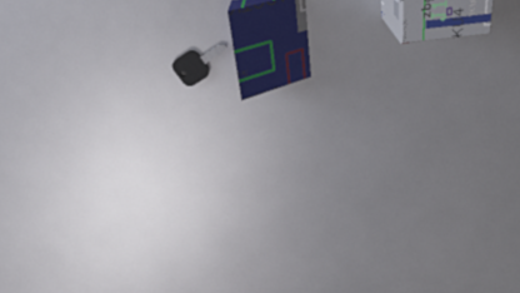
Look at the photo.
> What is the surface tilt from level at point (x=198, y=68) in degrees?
1
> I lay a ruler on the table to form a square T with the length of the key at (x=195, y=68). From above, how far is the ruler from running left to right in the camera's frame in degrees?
53
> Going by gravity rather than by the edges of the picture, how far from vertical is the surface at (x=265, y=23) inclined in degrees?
57
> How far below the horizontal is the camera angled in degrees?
62
